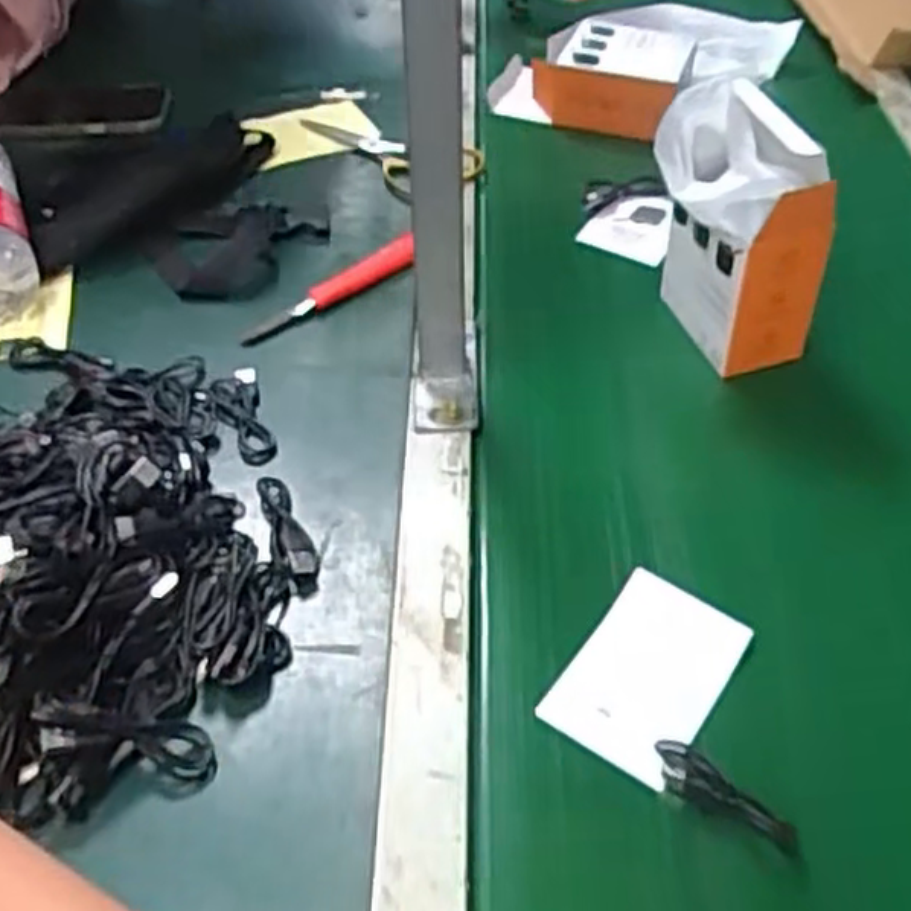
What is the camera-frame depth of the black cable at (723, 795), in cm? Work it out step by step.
Opposite edges: (655, 744), (796, 856)
Actual size across the view ~ 8.2 cm
Size in pixels = sqrt((796 - 655)**2 + (856 - 744)**2) = 180 px
Focal length ~ 1010 px
Depth = focal length * actual size / size in pixels = 1010 * 8.2 / 180 = 46.0 cm
